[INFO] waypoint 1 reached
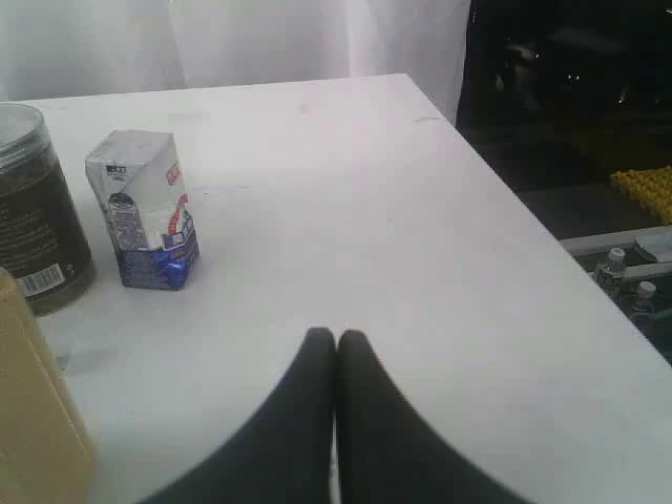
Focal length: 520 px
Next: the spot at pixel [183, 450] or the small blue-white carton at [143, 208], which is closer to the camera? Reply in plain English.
Depth-wise, of the spot at pixel [183, 450] and the small blue-white carton at [143, 208], the nearer is the spot at pixel [183, 450].
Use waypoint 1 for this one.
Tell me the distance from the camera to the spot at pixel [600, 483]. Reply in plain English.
The depth of the spot at pixel [600, 483] is 25.2 cm.
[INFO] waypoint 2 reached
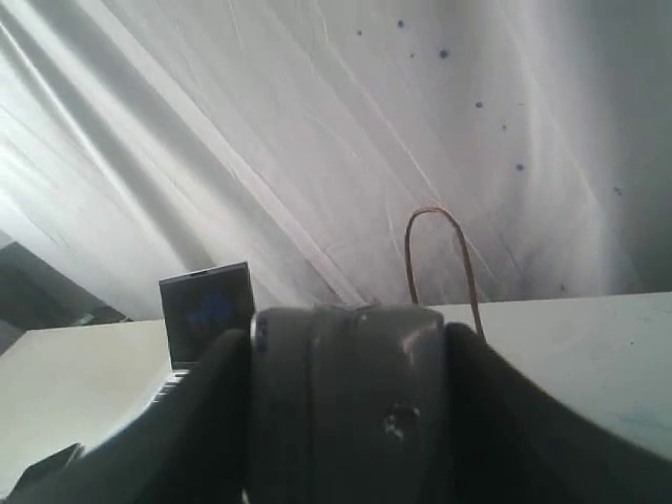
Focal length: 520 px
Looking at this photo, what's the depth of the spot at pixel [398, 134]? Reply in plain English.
The photo places the spot at pixel [398, 134] at a depth of 76.5 cm.
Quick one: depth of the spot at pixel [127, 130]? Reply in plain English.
The spot at pixel [127, 130] appears at a camera distance of 104.8 cm.
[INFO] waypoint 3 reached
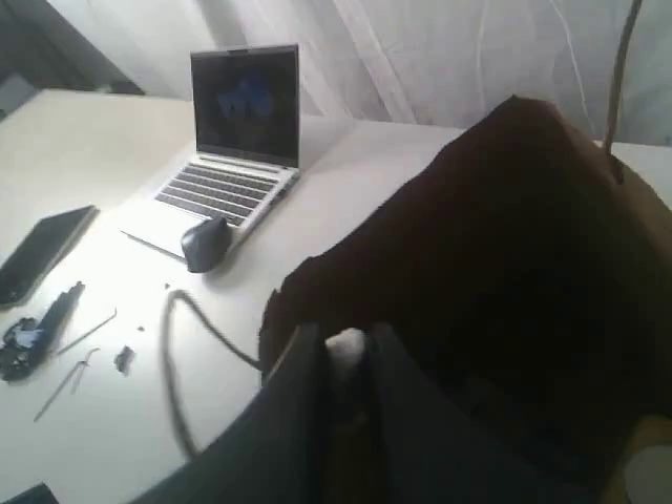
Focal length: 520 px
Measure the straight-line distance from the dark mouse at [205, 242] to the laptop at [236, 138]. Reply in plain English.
The real-world distance between the dark mouse at [205, 242] and the laptop at [236, 138] is approximately 25.4 cm.
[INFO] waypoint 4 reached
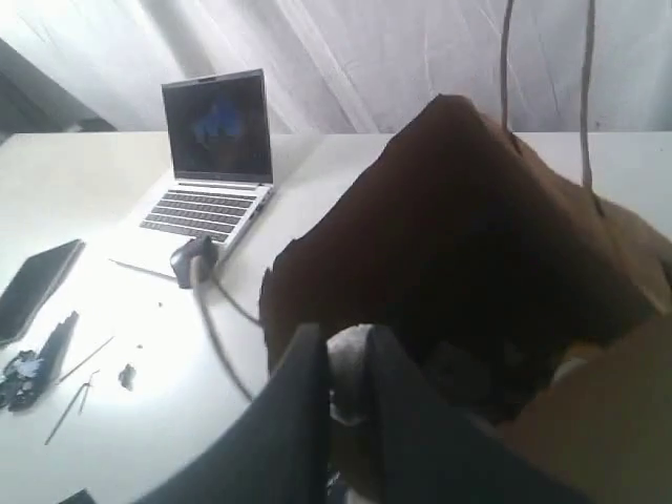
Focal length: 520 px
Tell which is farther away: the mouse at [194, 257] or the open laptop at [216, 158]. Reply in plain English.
Of the mouse at [194, 257] and the open laptop at [216, 158], the one farther from the camera is the open laptop.
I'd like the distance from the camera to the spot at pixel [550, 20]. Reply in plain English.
In this image, the depth of the spot at pixel [550, 20] is roughly 65.9 cm.
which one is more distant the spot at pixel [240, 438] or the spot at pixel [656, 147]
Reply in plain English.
Between the spot at pixel [240, 438] and the spot at pixel [656, 147], the more distant from the lens is the spot at pixel [656, 147].
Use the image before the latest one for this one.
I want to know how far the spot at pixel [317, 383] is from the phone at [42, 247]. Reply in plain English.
The actual distance between the spot at pixel [317, 383] and the phone at [42, 247] is close to 106.3 cm.
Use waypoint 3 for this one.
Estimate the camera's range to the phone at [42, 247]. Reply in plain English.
The phone at [42, 247] is at a depth of 99.7 cm.
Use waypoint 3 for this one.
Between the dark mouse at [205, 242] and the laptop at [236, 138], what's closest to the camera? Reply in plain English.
The dark mouse at [205, 242] and the laptop at [236, 138] differ in depth, and the closer of them is the dark mouse.
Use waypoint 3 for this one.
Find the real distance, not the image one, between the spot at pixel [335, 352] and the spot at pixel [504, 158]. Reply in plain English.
The 3D distance between the spot at pixel [335, 352] and the spot at pixel [504, 158] comes to 23.8 cm.
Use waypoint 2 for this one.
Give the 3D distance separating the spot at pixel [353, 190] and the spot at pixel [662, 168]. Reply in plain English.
In the real scene, the spot at pixel [353, 190] and the spot at pixel [662, 168] are separated by 45.2 cm, point to point.
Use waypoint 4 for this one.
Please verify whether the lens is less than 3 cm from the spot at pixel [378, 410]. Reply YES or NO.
NO
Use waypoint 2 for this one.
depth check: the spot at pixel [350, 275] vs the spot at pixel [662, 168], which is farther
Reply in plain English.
Of the spot at pixel [350, 275] and the spot at pixel [662, 168], the one sitting further away is the spot at pixel [350, 275].
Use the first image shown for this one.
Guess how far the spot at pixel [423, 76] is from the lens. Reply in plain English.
The spot at pixel [423, 76] is at a depth of 77.5 cm.
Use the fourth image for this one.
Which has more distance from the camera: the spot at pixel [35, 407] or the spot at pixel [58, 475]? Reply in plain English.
Of the spot at pixel [58, 475] and the spot at pixel [35, 407], the more distant from the viewpoint is the spot at pixel [35, 407].
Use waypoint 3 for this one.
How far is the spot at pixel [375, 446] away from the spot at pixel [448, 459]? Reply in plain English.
The distance from the spot at pixel [375, 446] to the spot at pixel [448, 459] is 1.0 cm.
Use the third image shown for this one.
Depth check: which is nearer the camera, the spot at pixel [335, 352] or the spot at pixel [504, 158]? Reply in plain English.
Between the spot at pixel [335, 352] and the spot at pixel [504, 158], the lens is nearest to the spot at pixel [335, 352].
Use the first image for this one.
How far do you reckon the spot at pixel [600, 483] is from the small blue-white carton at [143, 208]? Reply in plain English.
The 3D distance between the spot at pixel [600, 483] and the small blue-white carton at [143, 208] comes to 29.6 cm.
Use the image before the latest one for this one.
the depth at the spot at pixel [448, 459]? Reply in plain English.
The camera sees the spot at pixel [448, 459] at a depth of 6.8 cm.
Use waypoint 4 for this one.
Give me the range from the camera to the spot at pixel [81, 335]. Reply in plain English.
The scene depth at the spot at pixel [81, 335] is 83.0 cm.
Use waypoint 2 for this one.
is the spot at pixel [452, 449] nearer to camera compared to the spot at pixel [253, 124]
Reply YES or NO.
YES
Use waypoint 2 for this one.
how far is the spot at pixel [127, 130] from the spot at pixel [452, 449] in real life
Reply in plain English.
The vector from the spot at pixel [452, 449] to the spot at pixel [127, 130] has a length of 107.4 cm.
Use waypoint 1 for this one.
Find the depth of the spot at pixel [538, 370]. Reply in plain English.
The estimated depth of the spot at pixel [538, 370] from the camera is 30.8 cm.
